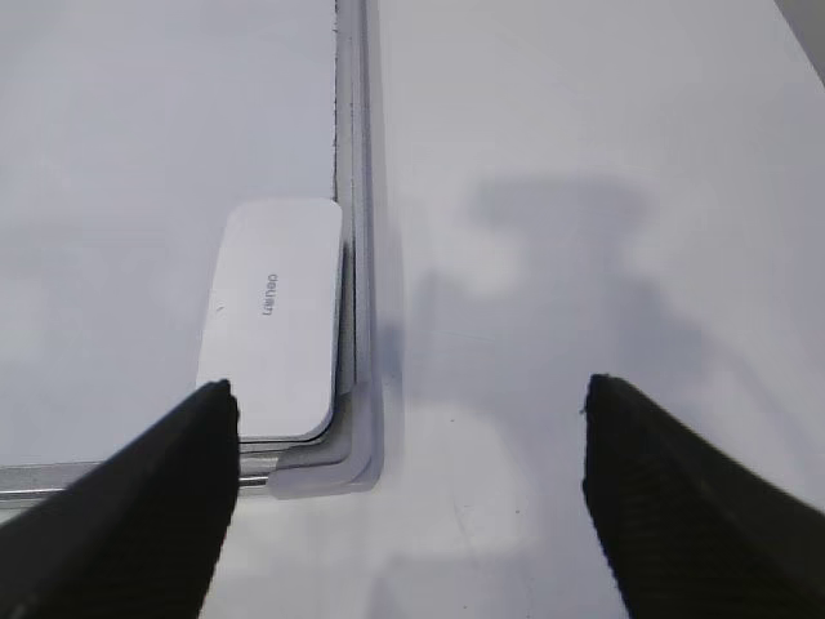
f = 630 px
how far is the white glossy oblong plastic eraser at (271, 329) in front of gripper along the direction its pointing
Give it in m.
Approx. 0.164 m
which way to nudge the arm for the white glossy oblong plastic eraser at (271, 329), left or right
Left
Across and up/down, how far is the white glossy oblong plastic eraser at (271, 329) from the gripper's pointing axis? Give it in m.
0.062 m to the left, then 0.068 m down
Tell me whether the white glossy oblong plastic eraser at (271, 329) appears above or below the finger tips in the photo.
Above
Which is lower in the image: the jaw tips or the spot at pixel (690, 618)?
The spot at pixel (690, 618)
